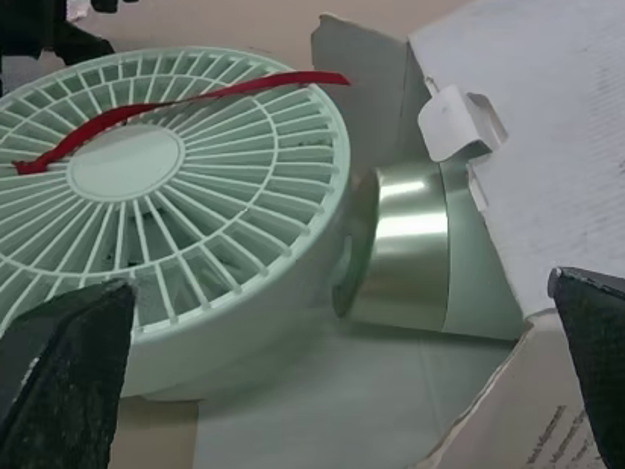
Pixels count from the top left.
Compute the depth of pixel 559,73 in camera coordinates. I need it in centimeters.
Estimated at 16.7 centimeters.
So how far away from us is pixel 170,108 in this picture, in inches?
Maybe 8.2 inches.
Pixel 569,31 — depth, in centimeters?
17.7 centimeters.
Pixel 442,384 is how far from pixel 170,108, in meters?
Close to 0.139 meters.
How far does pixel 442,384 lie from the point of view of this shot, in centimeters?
I'd say 21.6 centimeters.
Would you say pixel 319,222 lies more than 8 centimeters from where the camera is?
yes
